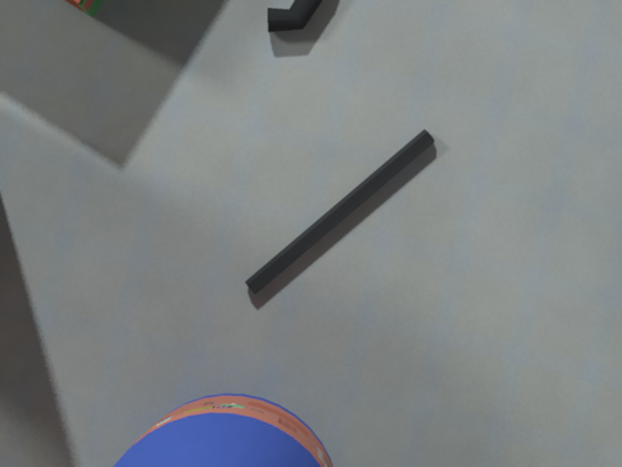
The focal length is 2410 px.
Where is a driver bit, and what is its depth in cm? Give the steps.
Location: (340, 211)
Endpoints: (249, 288), (430, 134)
Apparent size = √((430 − 249)² + (288 − 134)²) = 238 px
Real size ≈ 6.7 cm
Depth = focal length × real size ÷ apparent size = 2410 × 6.7 ÷ 238 = 67.8 cm
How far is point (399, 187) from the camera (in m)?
0.682
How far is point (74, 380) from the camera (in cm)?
68.1
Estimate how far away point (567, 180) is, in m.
0.682
